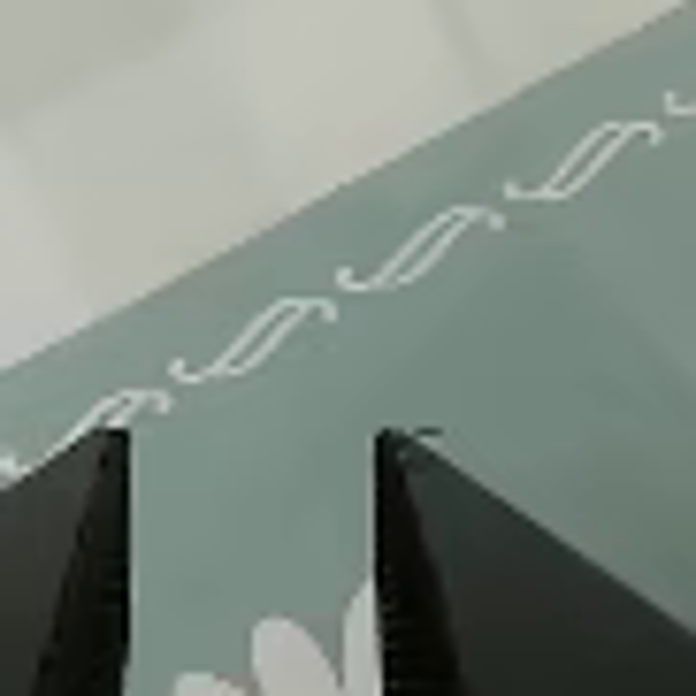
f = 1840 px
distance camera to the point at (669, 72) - 0.349 metres.
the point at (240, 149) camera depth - 0.327 metres.
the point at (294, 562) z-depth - 0.361 metres.
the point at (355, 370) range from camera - 0.350 metres.
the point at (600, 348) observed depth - 0.365 metres.
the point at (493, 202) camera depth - 0.347 metres.
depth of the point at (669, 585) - 0.391 metres.
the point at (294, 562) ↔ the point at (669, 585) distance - 0.083 metres.
